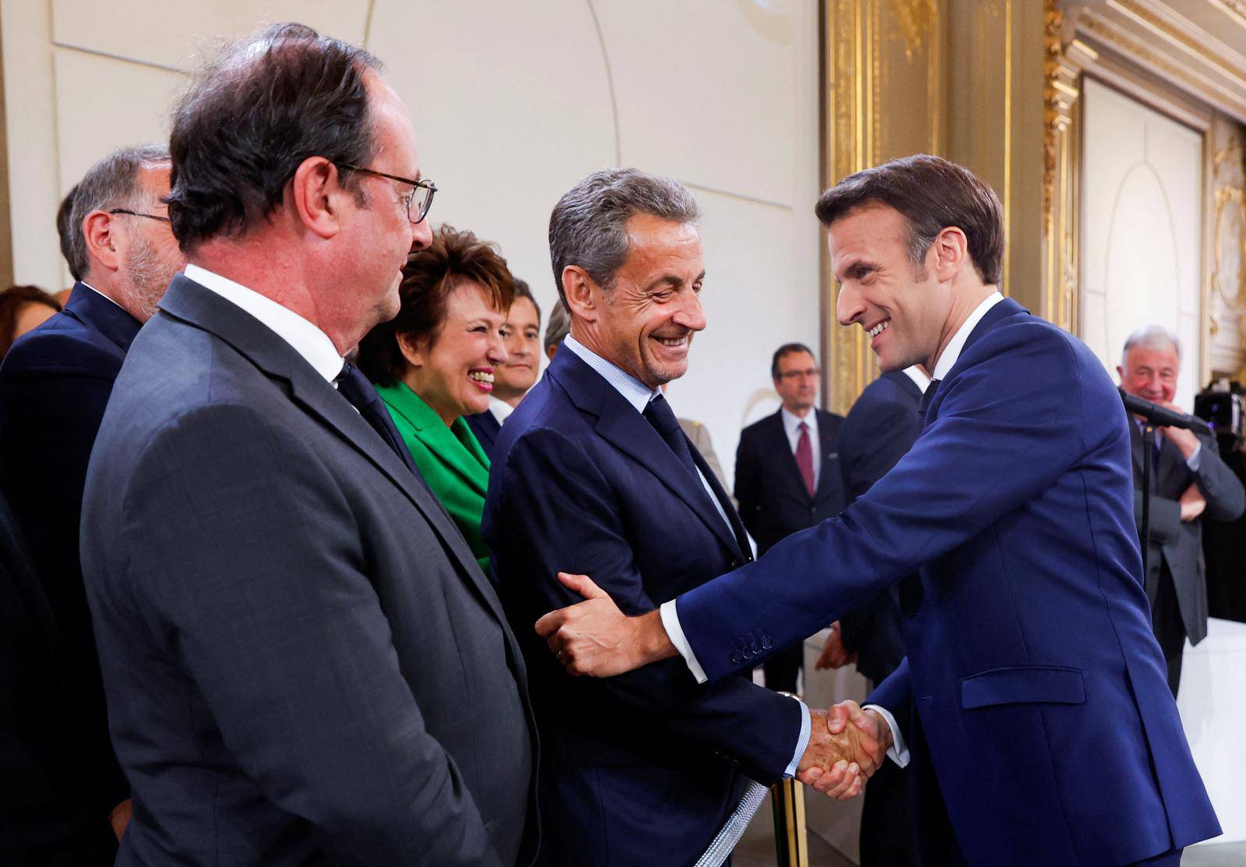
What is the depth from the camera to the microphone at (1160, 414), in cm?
292.8
